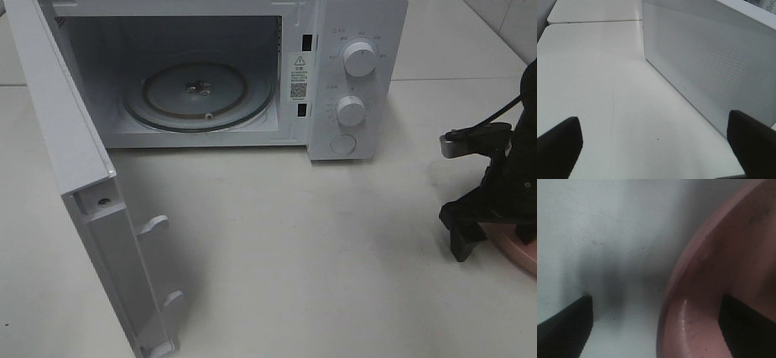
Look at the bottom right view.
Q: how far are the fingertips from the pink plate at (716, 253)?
About 5.1 cm from the pink plate at (716, 253).
